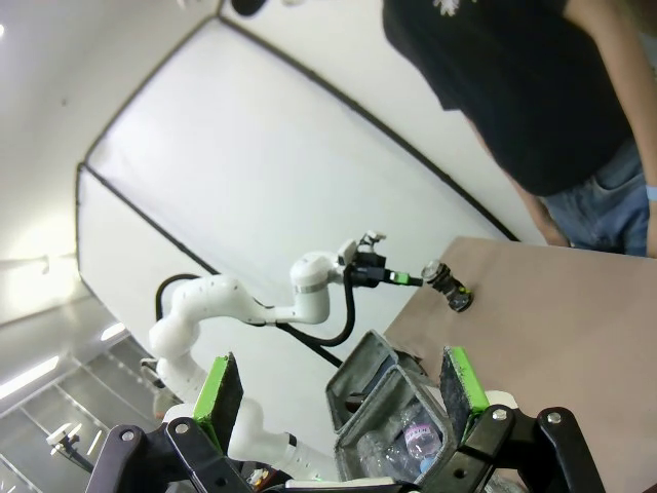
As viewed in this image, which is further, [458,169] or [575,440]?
[458,169]

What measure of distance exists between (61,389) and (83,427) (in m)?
0.448

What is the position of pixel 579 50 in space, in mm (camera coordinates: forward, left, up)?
(383, -354, 287)

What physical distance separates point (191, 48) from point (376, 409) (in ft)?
5.264

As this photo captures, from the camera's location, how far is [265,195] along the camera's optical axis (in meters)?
1.474

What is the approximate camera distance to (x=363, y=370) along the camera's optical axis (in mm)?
998

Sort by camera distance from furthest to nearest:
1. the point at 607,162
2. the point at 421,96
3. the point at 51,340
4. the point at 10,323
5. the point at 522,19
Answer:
the point at 51,340, the point at 10,323, the point at 421,96, the point at 607,162, the point at 522,19

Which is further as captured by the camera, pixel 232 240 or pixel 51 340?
pixel 51 340

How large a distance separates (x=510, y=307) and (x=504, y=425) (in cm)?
62.7

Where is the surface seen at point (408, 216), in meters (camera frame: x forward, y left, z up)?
(1.532, -0.331, 0.158)

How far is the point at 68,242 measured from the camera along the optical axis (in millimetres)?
2115

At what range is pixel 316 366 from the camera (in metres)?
1.536

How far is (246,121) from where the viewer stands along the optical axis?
145.9cm

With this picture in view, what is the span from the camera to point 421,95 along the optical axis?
1408 mm

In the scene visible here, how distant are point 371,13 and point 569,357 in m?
1.419

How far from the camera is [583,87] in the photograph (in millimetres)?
419

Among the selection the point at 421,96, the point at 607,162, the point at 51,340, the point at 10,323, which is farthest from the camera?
the point at 51,340

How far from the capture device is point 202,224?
1454mm

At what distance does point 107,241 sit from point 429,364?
1.522 metres

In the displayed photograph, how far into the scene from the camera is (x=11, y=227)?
1503 millimetres

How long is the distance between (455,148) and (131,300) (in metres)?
1.683

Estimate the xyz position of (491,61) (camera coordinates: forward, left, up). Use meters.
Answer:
(0.479, -0.248, 0.295)

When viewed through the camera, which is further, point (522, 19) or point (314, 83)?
point (314, 83)
